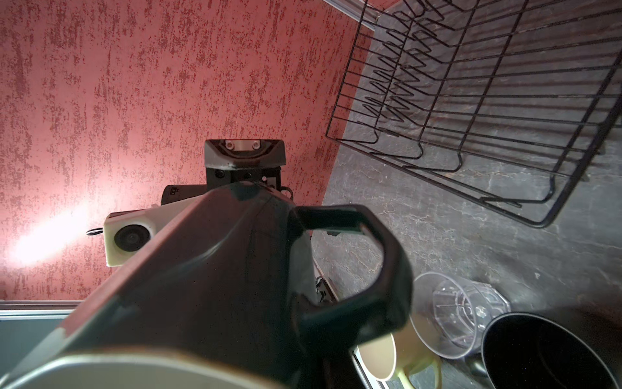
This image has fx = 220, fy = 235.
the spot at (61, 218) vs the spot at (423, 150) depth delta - 17.7cm
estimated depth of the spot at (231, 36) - 58.9cm
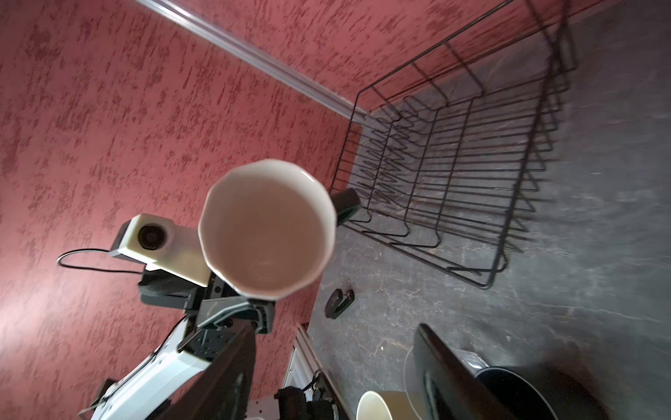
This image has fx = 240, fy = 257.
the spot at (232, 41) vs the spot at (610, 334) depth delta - 42.1cm
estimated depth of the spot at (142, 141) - 61.2cm
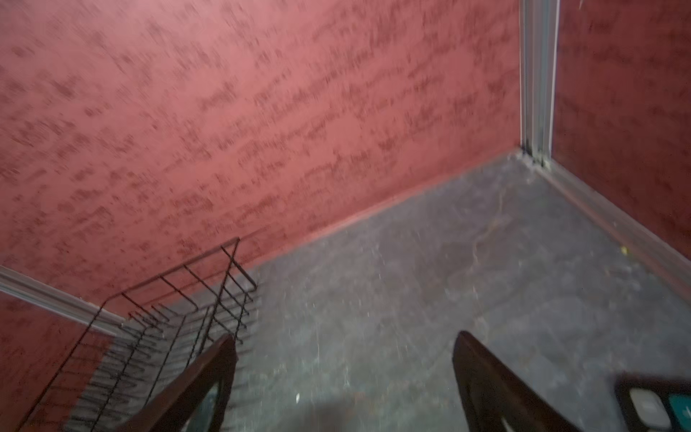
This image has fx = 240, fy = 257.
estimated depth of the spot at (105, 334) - 74.3cm
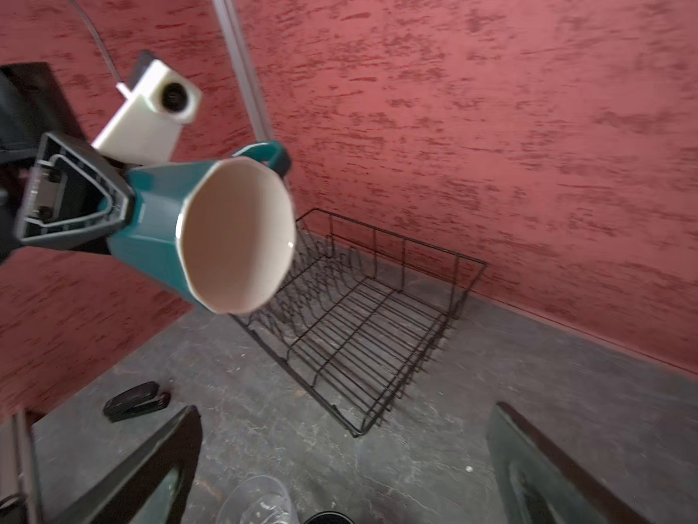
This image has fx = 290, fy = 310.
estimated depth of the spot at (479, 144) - 46.7cm
